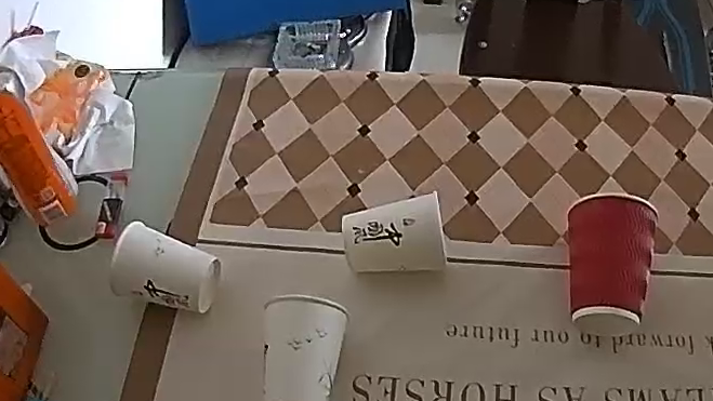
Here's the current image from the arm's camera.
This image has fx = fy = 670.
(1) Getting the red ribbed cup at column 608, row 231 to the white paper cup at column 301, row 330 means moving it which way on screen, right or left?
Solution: Left
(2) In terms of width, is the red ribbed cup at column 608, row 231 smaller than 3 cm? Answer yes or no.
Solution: No
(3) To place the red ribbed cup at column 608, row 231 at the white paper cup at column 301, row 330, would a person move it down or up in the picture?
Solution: Down
